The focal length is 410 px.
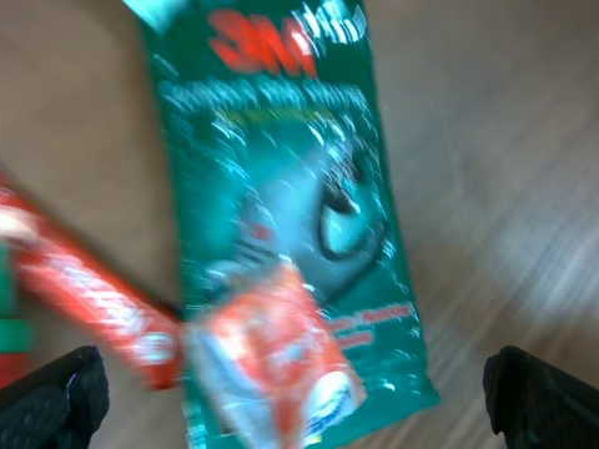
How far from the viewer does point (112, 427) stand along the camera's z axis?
0.602 feet

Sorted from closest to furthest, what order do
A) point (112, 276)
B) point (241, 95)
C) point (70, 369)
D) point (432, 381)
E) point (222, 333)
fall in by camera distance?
1. point (70, 369)
2. point (222, 333)
3. point (112, 276)
4. point (241, 95)
5. point (432, 381)

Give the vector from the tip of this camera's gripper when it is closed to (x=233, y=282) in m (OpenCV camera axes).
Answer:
(-0.031, -0.006, 0.099)

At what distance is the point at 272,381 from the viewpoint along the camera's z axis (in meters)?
0.165

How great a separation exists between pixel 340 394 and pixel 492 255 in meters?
0.164

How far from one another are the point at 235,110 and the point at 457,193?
159 millimetres

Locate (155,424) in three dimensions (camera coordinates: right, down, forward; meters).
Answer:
(-0.068, 0.094, 0.190)

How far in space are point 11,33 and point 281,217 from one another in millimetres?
158

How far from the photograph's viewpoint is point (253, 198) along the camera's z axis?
8.16 inches

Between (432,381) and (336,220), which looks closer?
(336,220)

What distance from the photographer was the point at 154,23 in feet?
0.667

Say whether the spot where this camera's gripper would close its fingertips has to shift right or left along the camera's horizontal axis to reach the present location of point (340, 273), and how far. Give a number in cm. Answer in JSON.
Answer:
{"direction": "right", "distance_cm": 2.2}

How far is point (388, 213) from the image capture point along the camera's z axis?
0.763 ft

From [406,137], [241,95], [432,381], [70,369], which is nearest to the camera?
[70,369]

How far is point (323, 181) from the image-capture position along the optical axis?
0.220m

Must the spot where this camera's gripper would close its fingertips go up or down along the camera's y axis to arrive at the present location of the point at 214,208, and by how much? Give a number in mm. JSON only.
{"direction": "up", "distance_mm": 42}

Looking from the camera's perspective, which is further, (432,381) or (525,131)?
(525,131)

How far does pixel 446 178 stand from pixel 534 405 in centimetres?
21.1

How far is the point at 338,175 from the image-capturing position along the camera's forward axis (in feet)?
0.734

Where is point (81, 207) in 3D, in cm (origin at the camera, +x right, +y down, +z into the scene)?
(-10.4, -0.8, 19.3)

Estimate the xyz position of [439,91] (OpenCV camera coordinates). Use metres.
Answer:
(0.099, -0.094, 0.283)

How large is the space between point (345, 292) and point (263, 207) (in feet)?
0.203

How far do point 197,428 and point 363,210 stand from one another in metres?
0.136

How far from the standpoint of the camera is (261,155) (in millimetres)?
211

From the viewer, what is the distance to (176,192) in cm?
19.9

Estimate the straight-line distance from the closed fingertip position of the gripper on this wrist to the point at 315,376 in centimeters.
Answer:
8.0

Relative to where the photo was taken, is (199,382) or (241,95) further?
(241,95)
